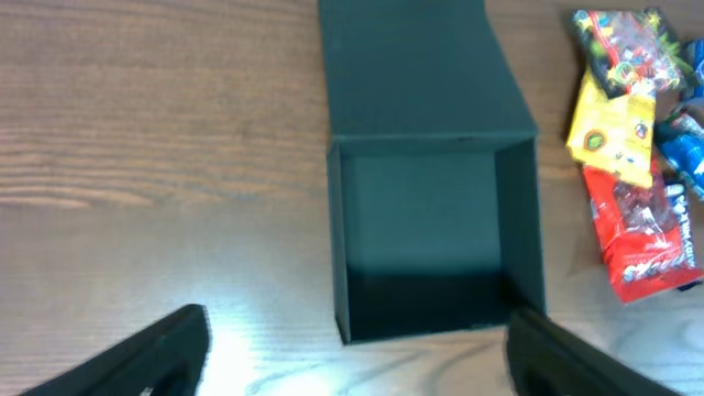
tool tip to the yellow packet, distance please 44.4 centimetres.
